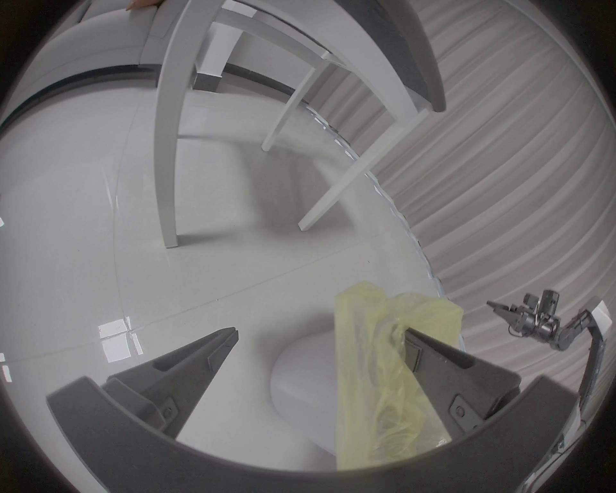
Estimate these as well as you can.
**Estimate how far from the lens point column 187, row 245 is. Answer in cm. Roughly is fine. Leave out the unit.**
28

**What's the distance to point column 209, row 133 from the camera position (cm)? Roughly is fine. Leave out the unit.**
45

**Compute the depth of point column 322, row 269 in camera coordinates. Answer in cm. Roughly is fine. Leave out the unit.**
45

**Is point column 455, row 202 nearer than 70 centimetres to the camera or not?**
no

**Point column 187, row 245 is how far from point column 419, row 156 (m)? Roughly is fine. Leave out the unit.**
1.46

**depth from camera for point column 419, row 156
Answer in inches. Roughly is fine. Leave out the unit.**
40

